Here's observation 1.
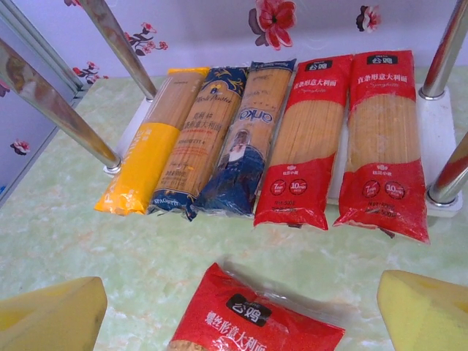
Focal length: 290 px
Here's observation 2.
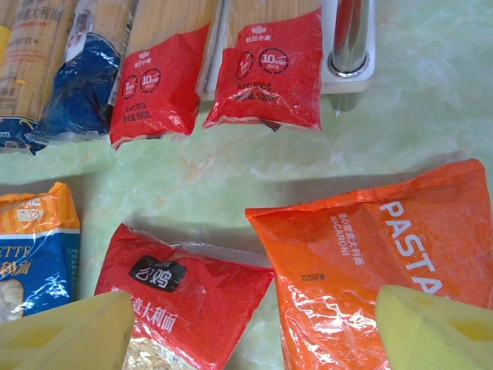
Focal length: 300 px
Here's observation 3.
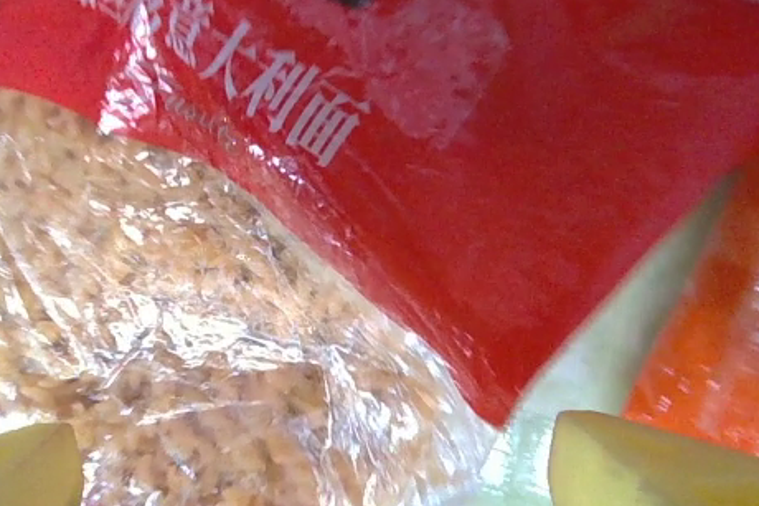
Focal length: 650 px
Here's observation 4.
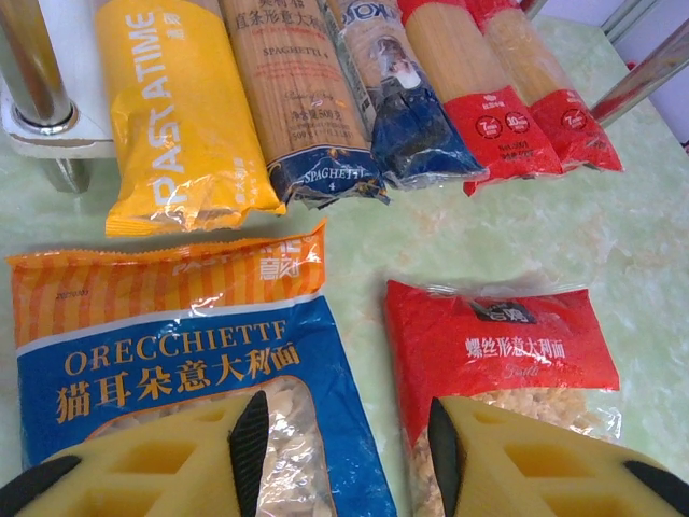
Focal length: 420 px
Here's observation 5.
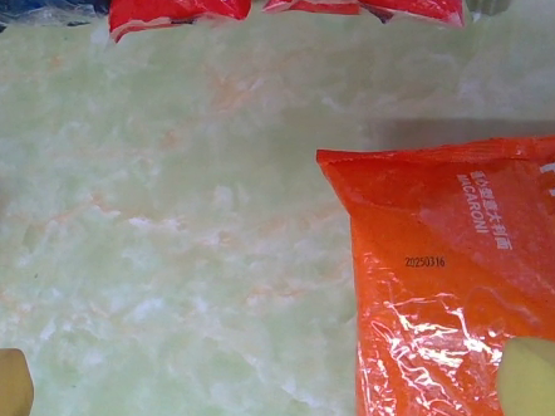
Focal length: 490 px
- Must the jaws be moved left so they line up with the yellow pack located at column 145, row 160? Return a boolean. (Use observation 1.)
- True
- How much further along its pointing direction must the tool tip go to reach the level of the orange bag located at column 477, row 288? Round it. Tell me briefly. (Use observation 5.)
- Approximately 9 cm.
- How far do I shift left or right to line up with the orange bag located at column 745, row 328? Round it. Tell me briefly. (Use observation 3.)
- 8 cm right, approximately.
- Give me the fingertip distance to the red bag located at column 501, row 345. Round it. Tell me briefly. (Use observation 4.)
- 22 cm in a straight line.
